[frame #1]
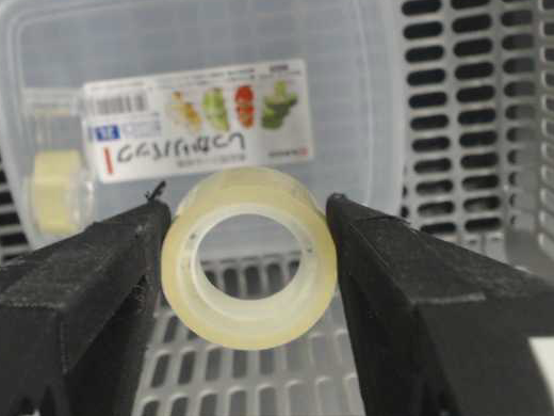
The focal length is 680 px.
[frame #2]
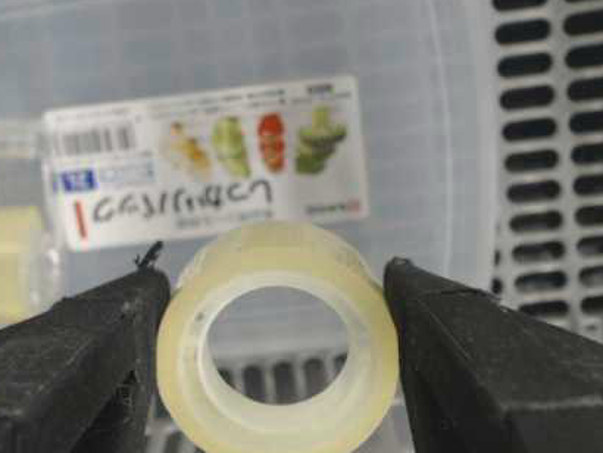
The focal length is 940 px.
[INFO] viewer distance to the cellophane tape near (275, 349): 366 millimeters
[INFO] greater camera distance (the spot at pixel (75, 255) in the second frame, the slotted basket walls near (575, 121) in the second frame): The slotted basket walls near (575, 121) in the second frame
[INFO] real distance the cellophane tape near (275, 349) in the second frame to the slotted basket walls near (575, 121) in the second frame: 174 millimeters
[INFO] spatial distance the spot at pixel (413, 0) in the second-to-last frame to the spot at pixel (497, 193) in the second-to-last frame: 135 millimeters
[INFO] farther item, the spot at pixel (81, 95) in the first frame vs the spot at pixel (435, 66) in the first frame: The spot at pixel (435, 66) in the first frame
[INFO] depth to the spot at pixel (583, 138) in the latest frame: 420 millimeters
